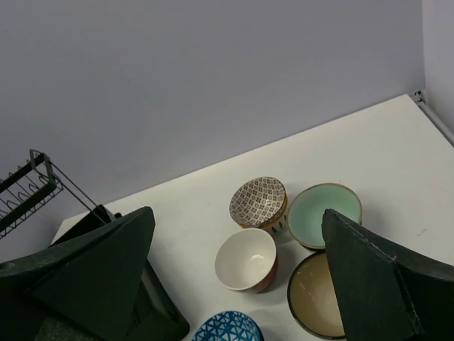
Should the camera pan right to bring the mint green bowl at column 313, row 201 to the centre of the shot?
yes
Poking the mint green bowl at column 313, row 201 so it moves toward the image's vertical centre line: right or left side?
right
